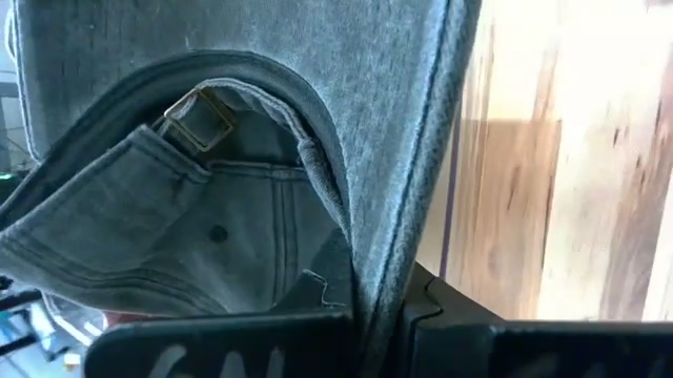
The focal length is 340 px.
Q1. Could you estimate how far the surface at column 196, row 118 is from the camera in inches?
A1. 5.0 inches

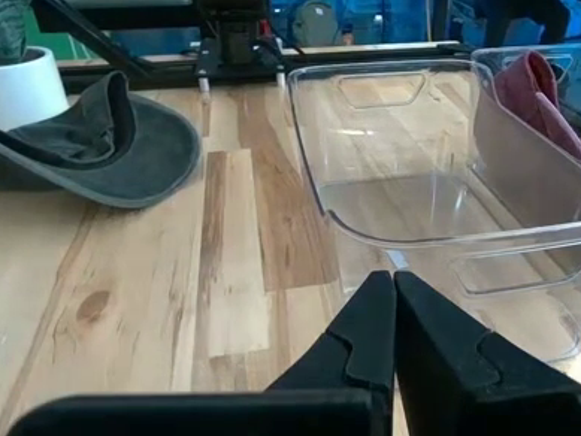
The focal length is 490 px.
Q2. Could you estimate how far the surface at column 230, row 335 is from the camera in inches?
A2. 11.9 inches

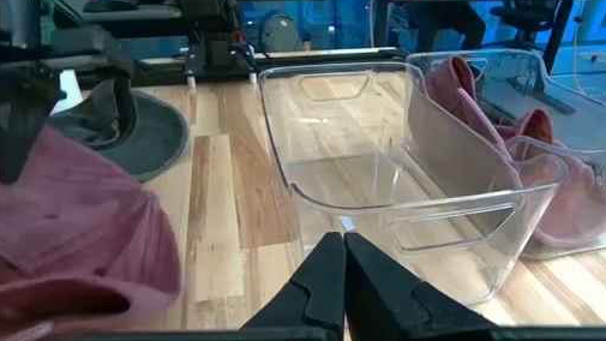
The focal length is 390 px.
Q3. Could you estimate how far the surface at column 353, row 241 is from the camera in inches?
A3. 3.8 inches

